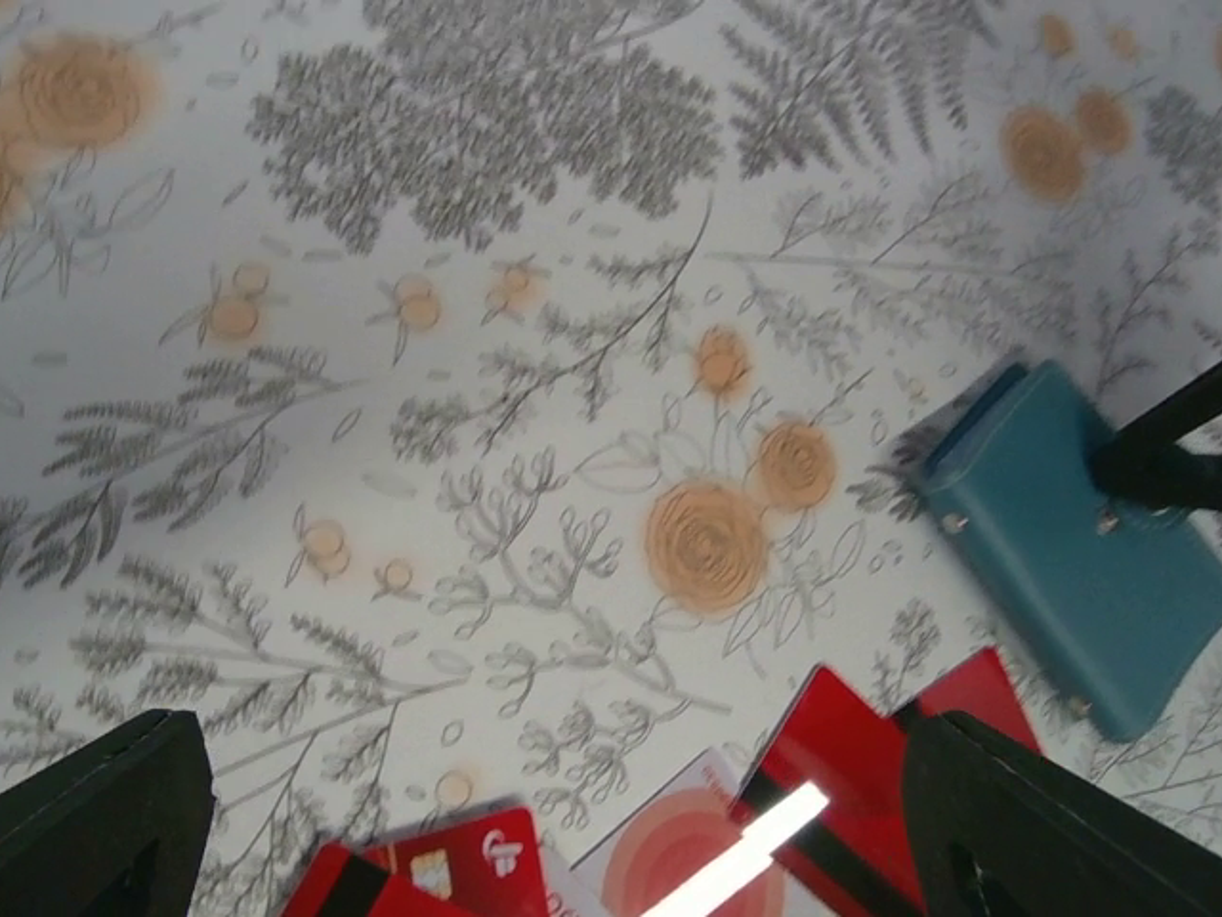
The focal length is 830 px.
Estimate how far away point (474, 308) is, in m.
0.229
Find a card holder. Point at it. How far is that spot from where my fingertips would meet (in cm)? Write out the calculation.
Where the fingertips would meet: at (560, 755), depth ~ 9.5 cm
Card holder: at (1104, 577), depth ~ 26.3 cm
Ahead = object depth - fingertip depth = 26.3 - 9.5 = 16.8 cm
Right of the fingertips ~ 17.8 cm
Down from the fingertips ~ 0.5 cm
Distance = sqrt(ahead**2 + right**2 + down**2) = sqrt(16.8**2 + 17.8**2 + 0.5**2) = 24.5 cm
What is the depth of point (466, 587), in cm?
21.4
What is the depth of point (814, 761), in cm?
23.6
